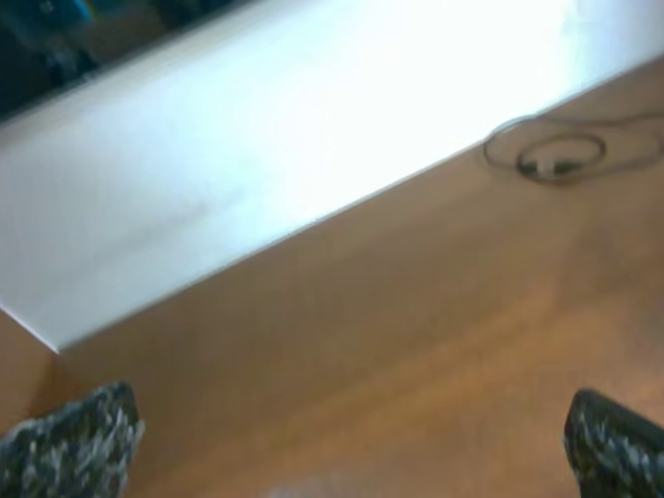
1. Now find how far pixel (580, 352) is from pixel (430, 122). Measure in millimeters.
~533 millimetres
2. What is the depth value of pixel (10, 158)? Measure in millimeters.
~739 millimetres
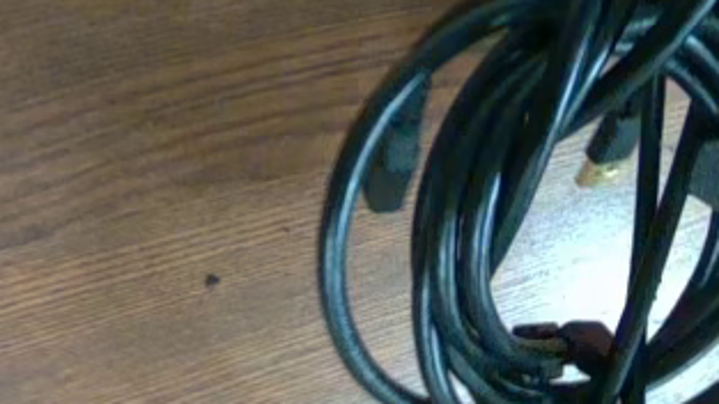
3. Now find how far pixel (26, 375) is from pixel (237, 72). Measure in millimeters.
~112 millimetres
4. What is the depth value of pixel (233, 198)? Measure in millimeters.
~246 millimetres
